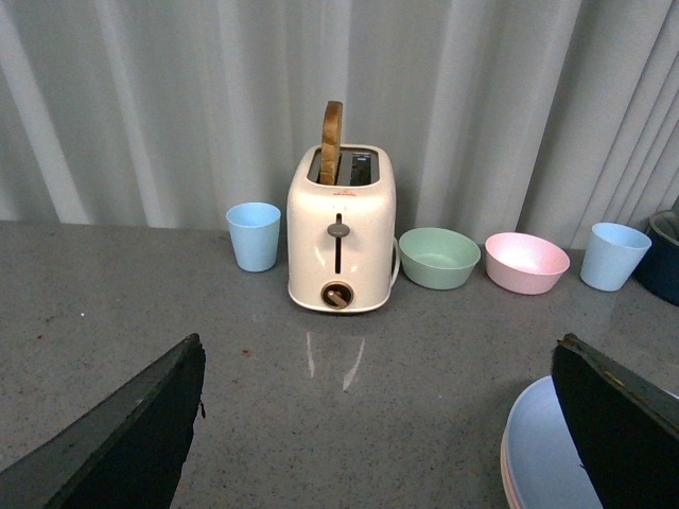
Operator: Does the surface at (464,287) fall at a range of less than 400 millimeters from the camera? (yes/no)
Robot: No.
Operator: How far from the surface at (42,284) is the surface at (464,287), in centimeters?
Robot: About 61.3 centimeters.
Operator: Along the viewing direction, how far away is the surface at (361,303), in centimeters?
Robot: About 53.2 centimeters.
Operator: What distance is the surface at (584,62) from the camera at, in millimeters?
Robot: About 588 millimeters.
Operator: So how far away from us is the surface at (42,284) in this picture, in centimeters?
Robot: About 60.6 centimeters.
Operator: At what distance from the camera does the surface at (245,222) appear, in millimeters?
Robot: About 657 millimeters.
